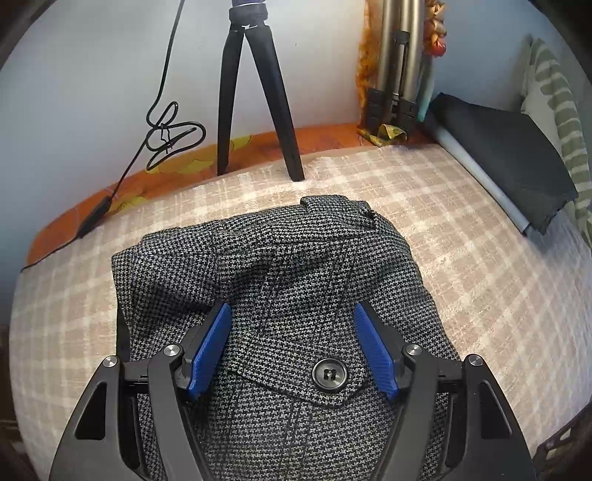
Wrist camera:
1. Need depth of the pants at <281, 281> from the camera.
12.7 centimeters
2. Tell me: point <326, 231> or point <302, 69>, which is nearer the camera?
Point <326, 231>
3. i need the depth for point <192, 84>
15.8 centimeters
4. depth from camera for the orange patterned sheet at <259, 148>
25.7 centimeters
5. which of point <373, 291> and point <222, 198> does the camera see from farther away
Point <222, 198>
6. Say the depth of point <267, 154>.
24.8 centimeters
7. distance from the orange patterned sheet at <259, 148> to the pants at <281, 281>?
19.3 centimeters
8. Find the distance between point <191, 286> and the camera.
11.0 centimeters
